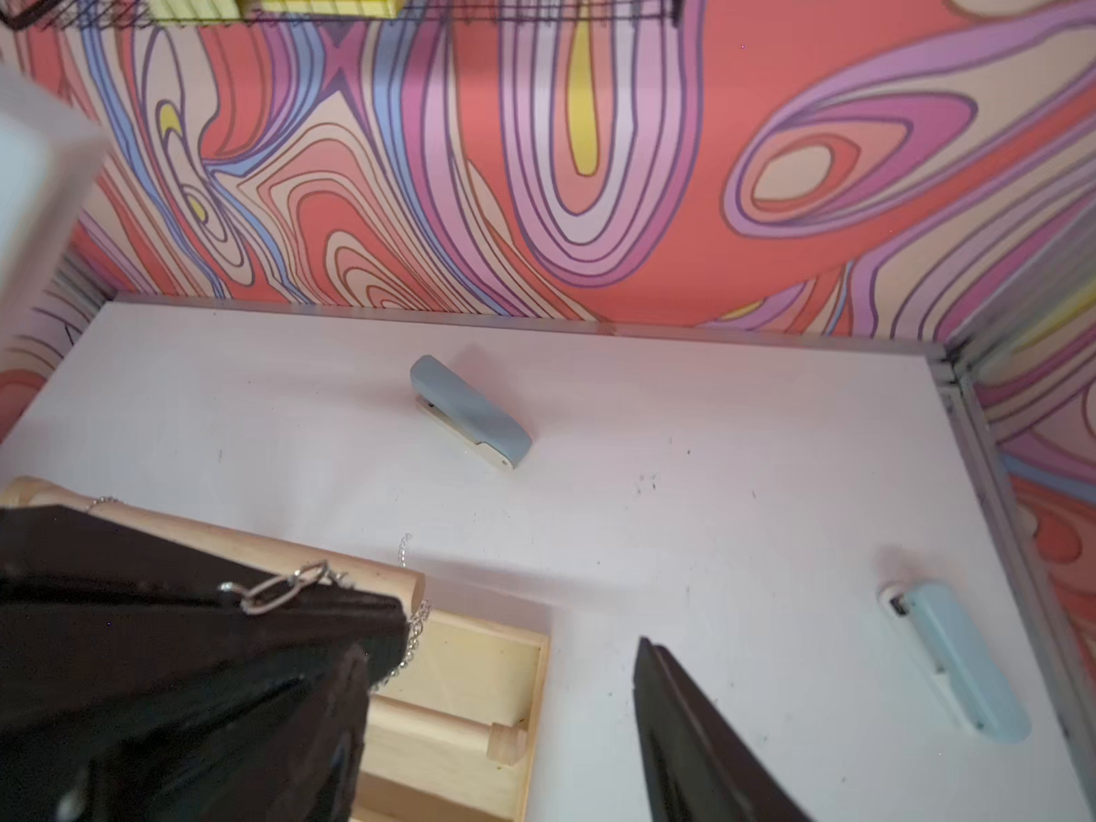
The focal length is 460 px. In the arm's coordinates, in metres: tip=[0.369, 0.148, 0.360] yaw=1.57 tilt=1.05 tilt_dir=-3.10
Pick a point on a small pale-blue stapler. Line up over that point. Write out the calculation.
Small pale-blue stapler: at (953, 655)
Where the gripper would land: (544, 721)
Offset right in the picture ≈ 0.312 m
Offset up in the picture ≈ 0.039 m
Picture right, in the arm's axes = (cos(yaw), sin(yaw)) = (cos(1.57), sin(1.57)) = (0.001, 1.000)
Picture up, in the arm's axes = (-sin(yaw), cos(yaw)) = (-1.000, 0.001)
Move = offset right × picture right + offset up × picture up = 0.312 × (0.001, 1.000) + 0.039 × (-1.000, 0.001) = (-0.039, 0.312) m
Target = tip + move = (0.369, 0.148) + (-0.039, 0.312) = (0.330, 0.460) m
Length of the move = √((-0.039)² + 0.312²) = 0.314 m
Lined up before moving (within 0.02 m)? 0.314 ≥ 0.02, so no
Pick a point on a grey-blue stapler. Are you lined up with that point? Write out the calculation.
Grey-blue stapler: at (470, 413)
Where the gripper would land: (544, 721)
Offset right in the picture ≈ -0.067 m
Offset up in the picture ≈ 0.254 m
Picture right, in the arm's axes = (cos(yaw), sin(yaw)) = (cos(1.57), sin(1.57)) = (0.001, 1.000)
Picture up, in the arm's axes = (-sin(yaw), cos(yaw)) = (-1.000, 0.001)
Move = offset right × picture right + offset up × picture up = -0.067 × (0.001, 1.000) + 0.254 × (-1.000, 0.001) = (-0.254, -0.067) m
Target = tip + move = (0.369, 0.148) + (-0.254, -0.067) = (0.115, 0.081) m
Length of the move = √((-0.254)² + (-0.067)²) = 0.263 m
Lined up (within 0.02 m)? 0.263 ≥ 0.02, so no
